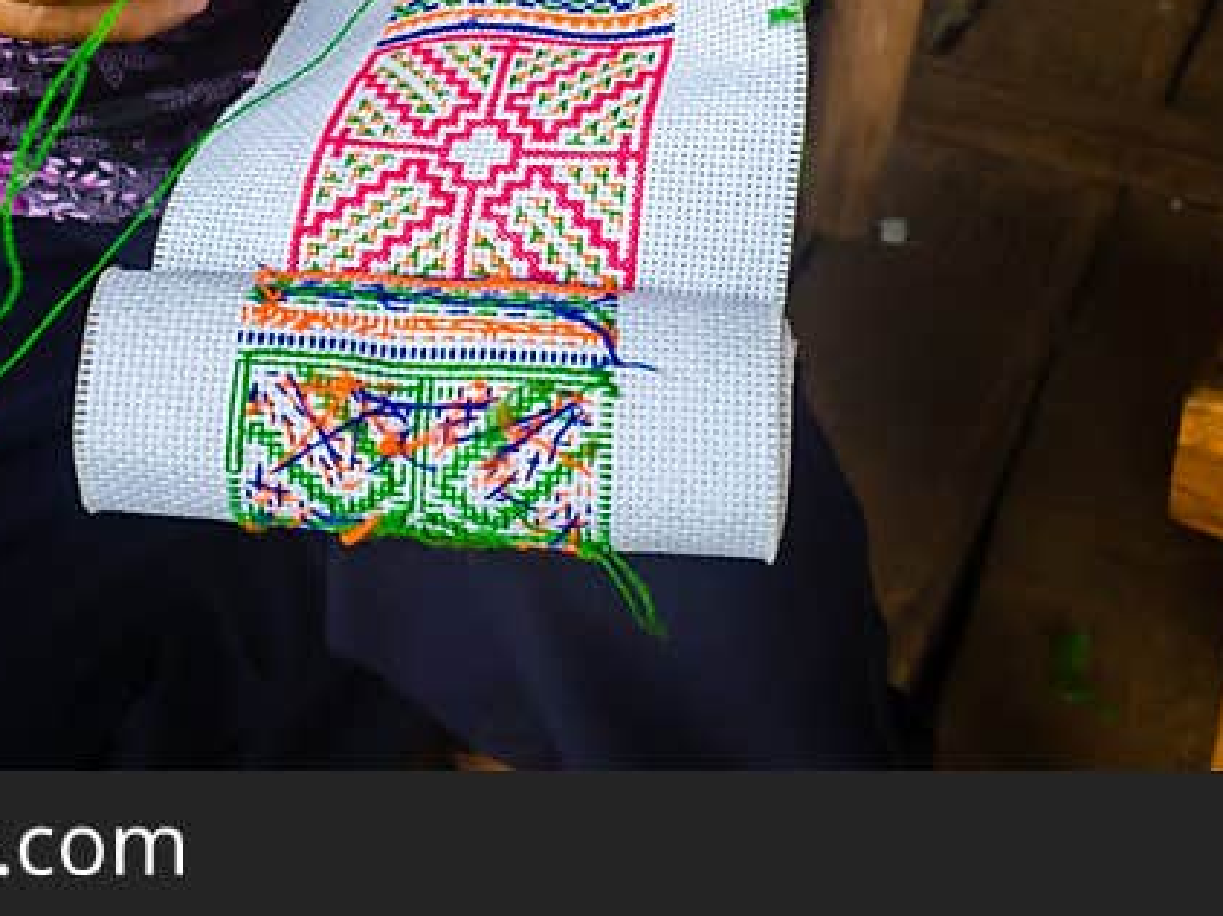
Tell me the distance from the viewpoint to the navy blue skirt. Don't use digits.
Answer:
Seven hundred ninety-six millimetres.
